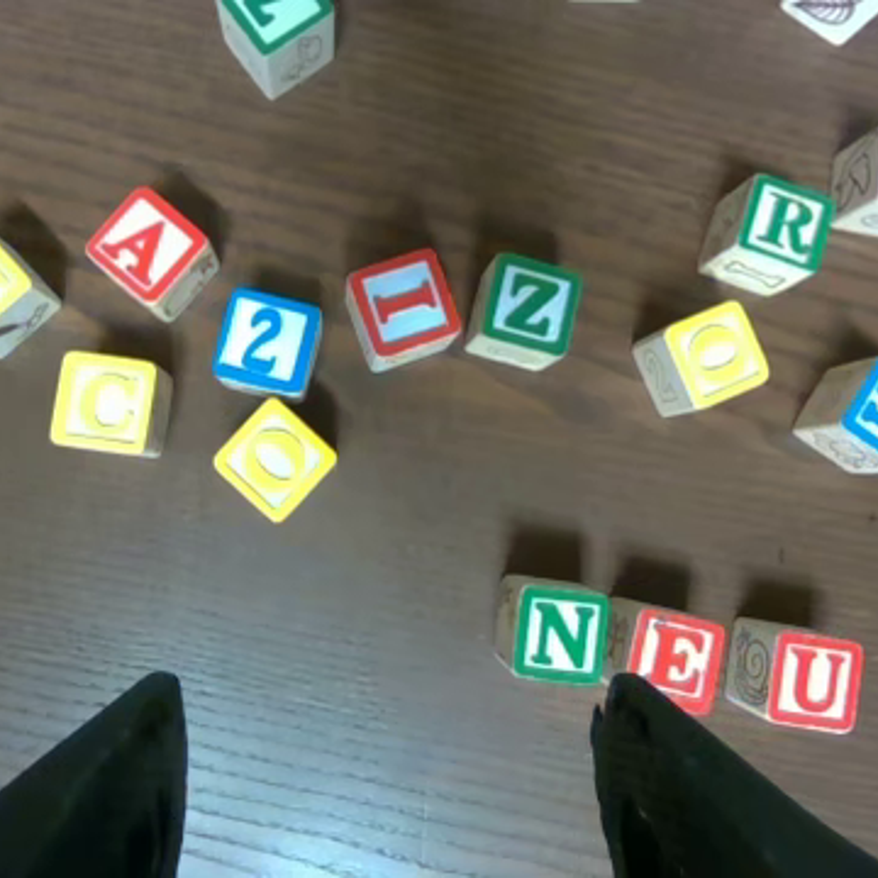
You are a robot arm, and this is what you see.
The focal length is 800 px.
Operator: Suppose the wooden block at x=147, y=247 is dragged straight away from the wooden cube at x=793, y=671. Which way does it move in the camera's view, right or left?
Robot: left
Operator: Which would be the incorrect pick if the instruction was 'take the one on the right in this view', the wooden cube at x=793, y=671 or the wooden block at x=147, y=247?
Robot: the wooden block
